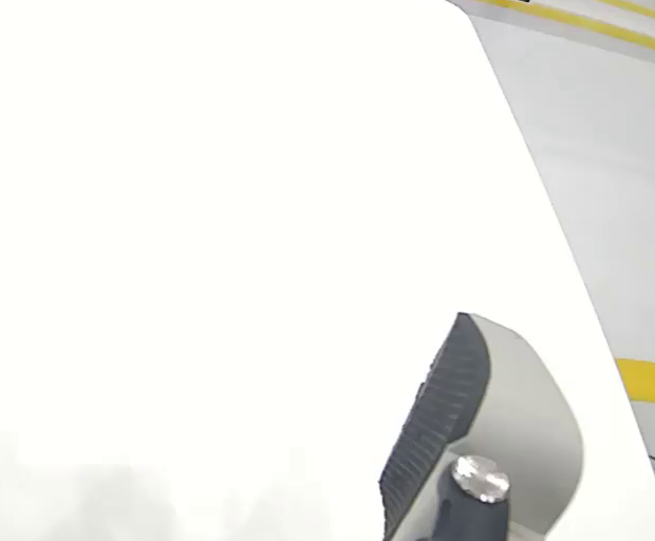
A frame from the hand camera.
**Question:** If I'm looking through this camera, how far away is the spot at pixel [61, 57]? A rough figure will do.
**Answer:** approximately 290 mm

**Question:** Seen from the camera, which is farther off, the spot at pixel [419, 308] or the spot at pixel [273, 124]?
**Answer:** the spot at pixel [273, 124]

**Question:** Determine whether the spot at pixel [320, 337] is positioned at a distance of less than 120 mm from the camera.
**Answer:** no

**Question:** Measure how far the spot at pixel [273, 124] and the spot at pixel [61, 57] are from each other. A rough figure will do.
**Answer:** approximately 140 mm

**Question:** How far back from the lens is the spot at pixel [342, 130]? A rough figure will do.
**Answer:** approximately 331 mm

